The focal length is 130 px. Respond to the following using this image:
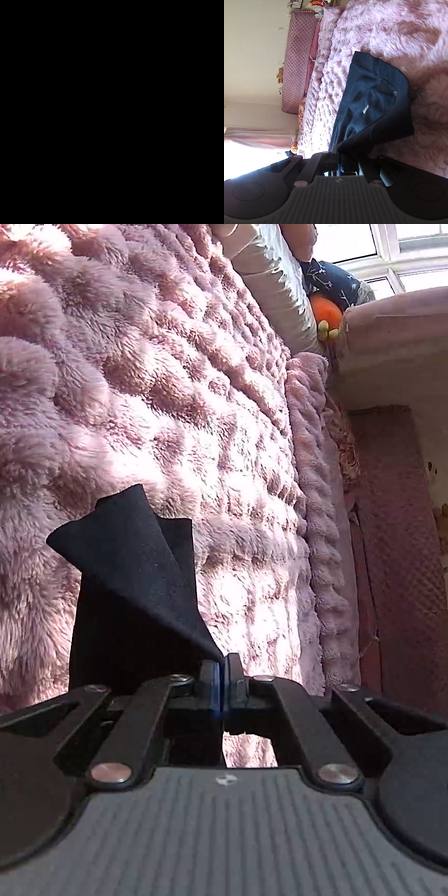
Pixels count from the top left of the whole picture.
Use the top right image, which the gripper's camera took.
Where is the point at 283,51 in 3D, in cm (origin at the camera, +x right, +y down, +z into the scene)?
(-101.2, -116.5, 213.4)

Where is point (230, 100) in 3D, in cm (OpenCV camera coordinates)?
(-254.2, -31.1, 233.1)

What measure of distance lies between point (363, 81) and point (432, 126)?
0.221 metres

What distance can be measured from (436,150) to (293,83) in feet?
7.984

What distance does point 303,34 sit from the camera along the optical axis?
1773mm

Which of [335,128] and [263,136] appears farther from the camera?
[263,136]

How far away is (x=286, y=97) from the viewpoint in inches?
97.69

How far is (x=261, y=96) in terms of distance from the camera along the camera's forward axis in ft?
8.405

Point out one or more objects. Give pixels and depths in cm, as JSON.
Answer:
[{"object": "pants", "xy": [375, 106], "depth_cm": 24.9}]

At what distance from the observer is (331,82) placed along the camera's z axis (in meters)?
0.703

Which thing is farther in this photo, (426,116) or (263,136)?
(263,136)

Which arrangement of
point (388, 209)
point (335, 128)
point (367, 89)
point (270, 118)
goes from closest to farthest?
point (388, 209) < point (367, 89) < point (335, 128) < point (270, 118)

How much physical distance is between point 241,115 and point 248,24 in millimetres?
1881

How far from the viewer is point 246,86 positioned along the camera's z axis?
2311 mm

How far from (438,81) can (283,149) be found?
2296 millimetres

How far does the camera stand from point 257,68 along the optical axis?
2.177 meters

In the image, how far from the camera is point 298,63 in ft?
6.764

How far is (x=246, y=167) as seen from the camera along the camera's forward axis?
2.128 metres
